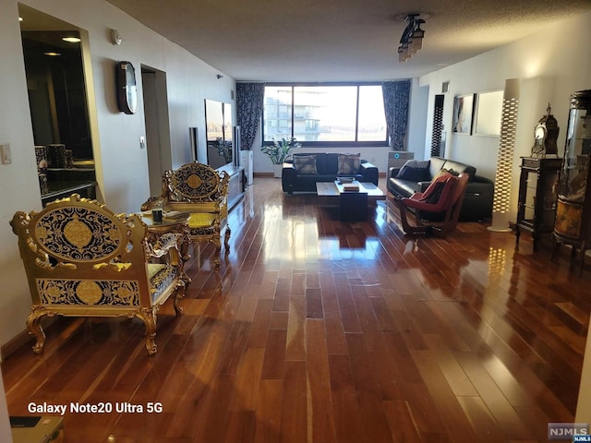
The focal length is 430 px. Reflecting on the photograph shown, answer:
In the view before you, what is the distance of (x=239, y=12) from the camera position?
391cm

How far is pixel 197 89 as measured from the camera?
6.63 metres

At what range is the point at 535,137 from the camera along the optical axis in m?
4.72

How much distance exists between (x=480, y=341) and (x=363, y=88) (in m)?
9.04

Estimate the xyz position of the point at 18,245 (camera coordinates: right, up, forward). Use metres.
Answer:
(-1.58, -0.14, 2.44)

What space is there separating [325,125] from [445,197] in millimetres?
6326

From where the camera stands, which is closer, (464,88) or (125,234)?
(125,234)

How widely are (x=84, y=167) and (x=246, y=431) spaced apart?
2688 millimetres

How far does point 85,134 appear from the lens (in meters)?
3.76

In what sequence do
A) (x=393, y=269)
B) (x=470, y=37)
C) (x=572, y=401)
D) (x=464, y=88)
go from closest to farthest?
(x=572, y=401), (x=393, y=269), (x=470, y=37), (x=464, y=88)

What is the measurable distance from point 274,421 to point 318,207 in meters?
5.37

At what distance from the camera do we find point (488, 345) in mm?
2676

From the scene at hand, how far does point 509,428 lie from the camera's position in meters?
1.95

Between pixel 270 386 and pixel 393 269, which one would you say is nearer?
pixel 270 386

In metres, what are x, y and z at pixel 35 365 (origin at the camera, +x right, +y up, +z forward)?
(-1.50, -0.84, 2.47)

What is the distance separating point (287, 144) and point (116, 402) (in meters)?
9.04

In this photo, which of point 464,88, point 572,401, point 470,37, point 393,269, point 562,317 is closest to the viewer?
point 572,401

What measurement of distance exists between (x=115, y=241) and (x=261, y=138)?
8.87 m

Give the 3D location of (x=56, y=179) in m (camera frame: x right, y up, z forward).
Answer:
(-2.00, 0.35, 3.58)

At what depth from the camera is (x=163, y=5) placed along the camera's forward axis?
3713mm

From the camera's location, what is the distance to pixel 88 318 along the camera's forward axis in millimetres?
3049

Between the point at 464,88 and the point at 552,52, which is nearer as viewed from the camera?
the point at 552,52

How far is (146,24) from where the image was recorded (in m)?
4.42
